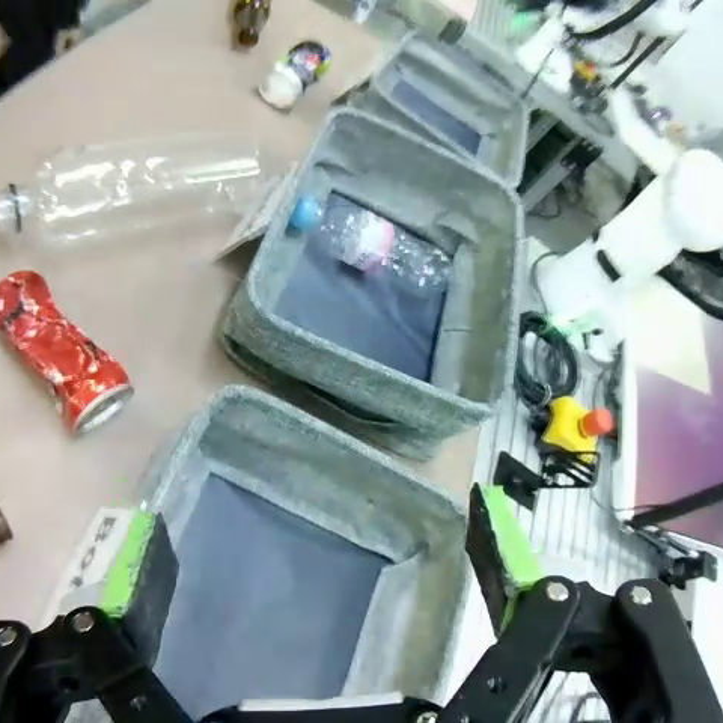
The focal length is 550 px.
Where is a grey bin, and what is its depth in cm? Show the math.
Pixel: (392, 413)
Endpoints: (270, 227), (516, 348)
Apparent size = √((516 − 270)² + (348 − 227)²) = 274 px
Physical size ≈ 22.7 cm
Depth = focal length × physical size ÷ apparent size = 550 × 22.7 ÷ 274 = 45.6 cm
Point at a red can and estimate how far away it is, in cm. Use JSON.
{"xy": [91, 383], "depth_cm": 34.6}
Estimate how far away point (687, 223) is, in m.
0.608
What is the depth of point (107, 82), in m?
0.531
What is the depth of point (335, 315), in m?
0.508
